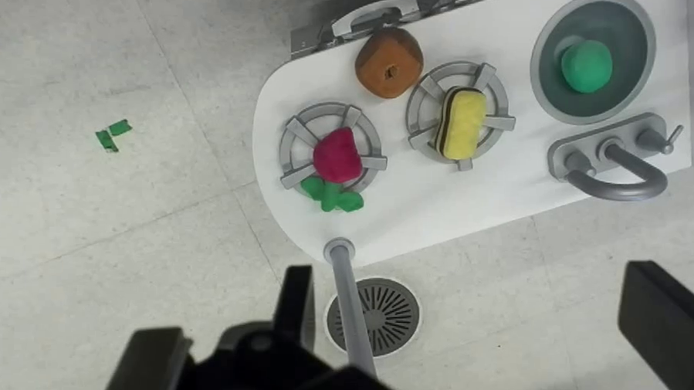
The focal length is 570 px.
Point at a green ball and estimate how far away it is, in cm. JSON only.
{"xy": [586, 66], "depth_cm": 71.4}
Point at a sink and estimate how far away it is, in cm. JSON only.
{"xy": [629, 48], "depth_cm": 72.1}
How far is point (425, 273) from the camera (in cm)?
136.0
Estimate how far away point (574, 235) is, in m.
1.358
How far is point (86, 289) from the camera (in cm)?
125.4
